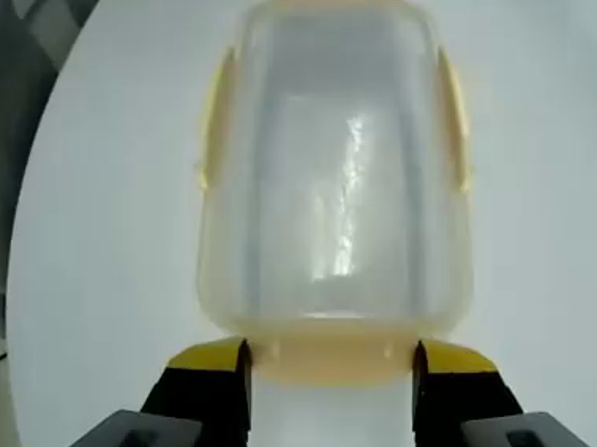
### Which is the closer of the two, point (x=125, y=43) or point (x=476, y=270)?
point (x=476, y=270)

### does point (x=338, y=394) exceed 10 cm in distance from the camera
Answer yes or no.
yes

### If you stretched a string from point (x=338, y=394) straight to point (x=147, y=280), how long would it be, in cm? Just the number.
14.5

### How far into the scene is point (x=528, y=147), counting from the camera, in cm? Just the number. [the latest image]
21.5

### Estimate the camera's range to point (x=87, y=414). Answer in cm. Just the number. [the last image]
19.1

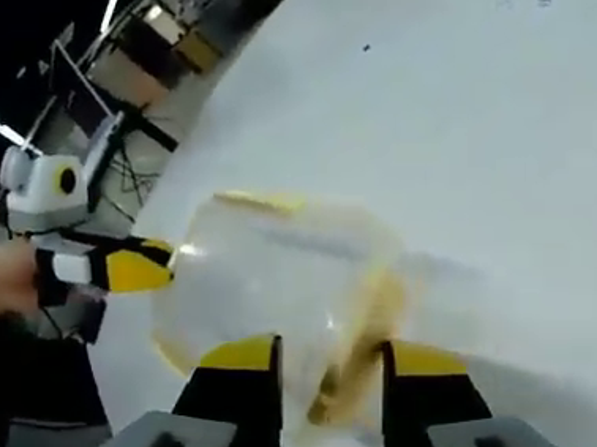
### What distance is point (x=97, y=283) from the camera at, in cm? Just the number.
20.9

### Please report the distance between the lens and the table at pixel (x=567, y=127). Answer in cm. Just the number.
14.8

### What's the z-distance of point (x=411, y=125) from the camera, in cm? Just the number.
24.4

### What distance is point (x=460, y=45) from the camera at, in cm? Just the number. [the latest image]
24.6

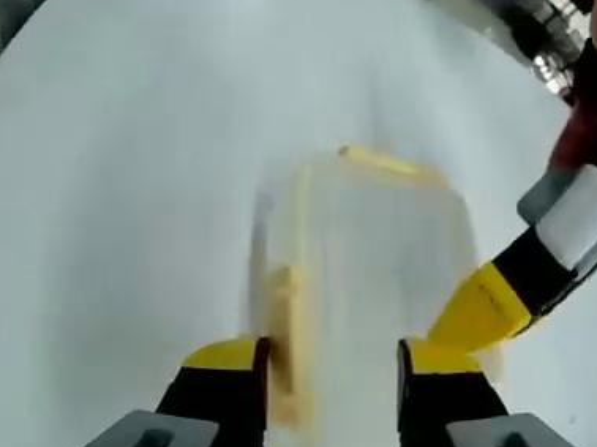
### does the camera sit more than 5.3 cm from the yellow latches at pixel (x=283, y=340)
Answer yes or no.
yes

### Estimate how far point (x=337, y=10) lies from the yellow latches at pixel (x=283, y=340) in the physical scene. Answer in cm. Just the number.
37.0

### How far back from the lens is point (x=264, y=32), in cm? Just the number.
27.1

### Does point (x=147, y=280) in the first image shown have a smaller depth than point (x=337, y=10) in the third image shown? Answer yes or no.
yes

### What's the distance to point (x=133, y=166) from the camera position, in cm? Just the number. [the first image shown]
23.1

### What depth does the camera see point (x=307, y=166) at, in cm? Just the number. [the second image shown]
31.5

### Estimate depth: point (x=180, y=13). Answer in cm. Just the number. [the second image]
452.6

